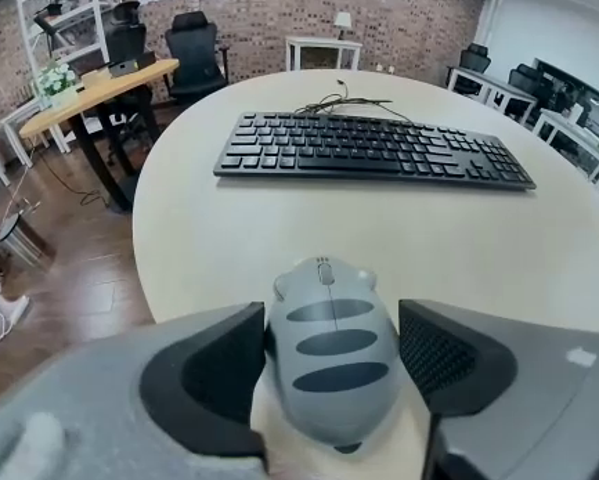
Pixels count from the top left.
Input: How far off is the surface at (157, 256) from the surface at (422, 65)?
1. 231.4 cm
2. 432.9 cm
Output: 2.
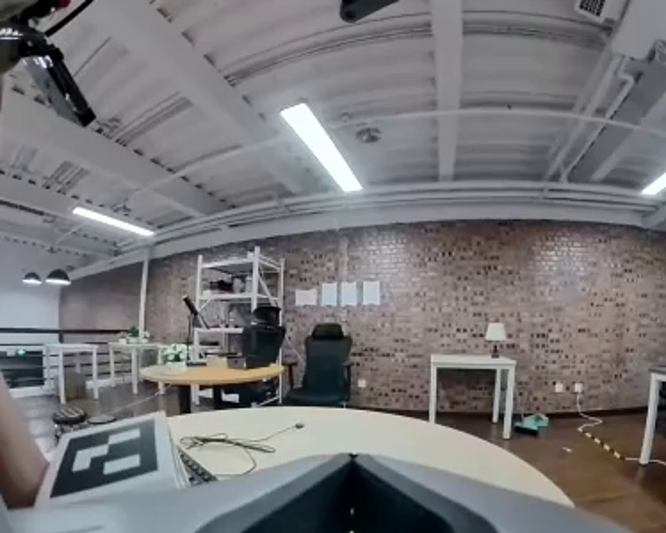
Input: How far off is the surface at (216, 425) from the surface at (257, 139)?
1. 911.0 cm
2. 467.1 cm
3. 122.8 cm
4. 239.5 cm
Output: 4.
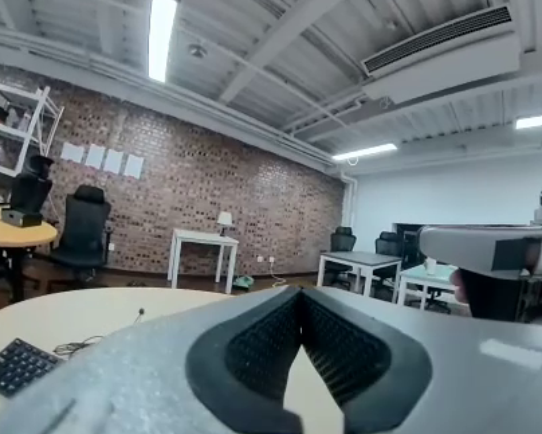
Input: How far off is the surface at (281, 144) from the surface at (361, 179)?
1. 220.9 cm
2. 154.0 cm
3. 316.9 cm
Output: 1.
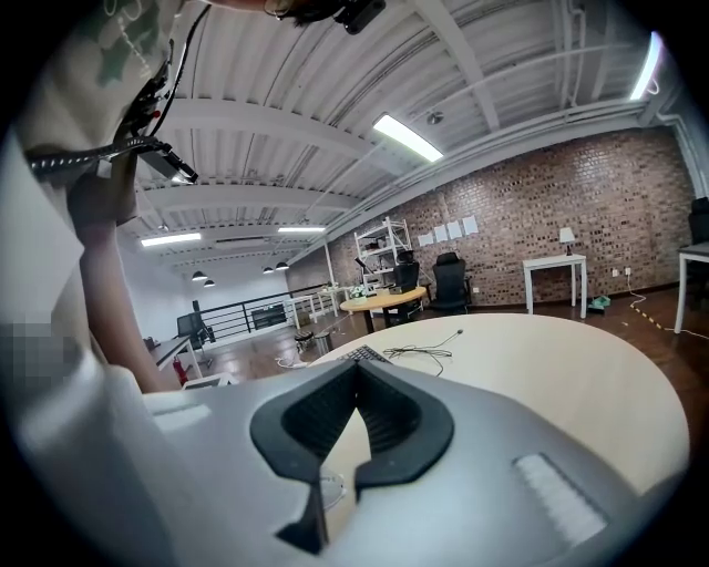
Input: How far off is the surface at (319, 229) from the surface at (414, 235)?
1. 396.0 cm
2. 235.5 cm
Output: 2.
